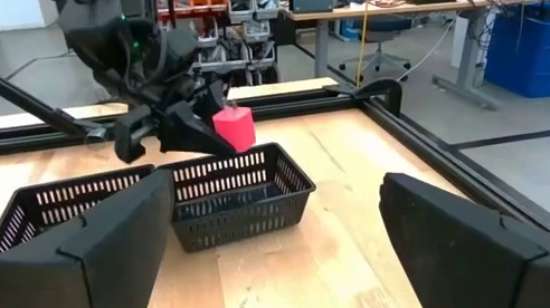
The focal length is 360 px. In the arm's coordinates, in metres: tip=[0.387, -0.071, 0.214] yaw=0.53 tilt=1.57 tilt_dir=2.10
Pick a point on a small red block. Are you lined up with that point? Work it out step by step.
Small red block: pixel (234, 125)
Spot straight below the gripper: below the picture
Error right in the picture ≈ -0.022 m
Error up in the picture ≈ 0.247 m
Picture right, in the arm's axes = (cos(yaw), sin(yaw)) = (cos(0.53), sin(0.53)) = (0.863, 0.506)
Picture up, in the arm's axes = (-sin(yaw), cos(yaw)) = (-0.506, 0.863)
Move = error right * picture right + error up * picture up = -0.022 * (0.863, 0.506) + 0.247 * (-0.506, 0.863) = (-0.144, 0.202) m
Target = tip + move = (0.387, -0.071) + (-0.144, 0.202) = (0.243, 0.131) m
Distance to move = sqrt((-0.144)^2 + 0.202^2) = 0.248 m
Lined up (within 0.02 m)? 0.248 >= 0.02, so no
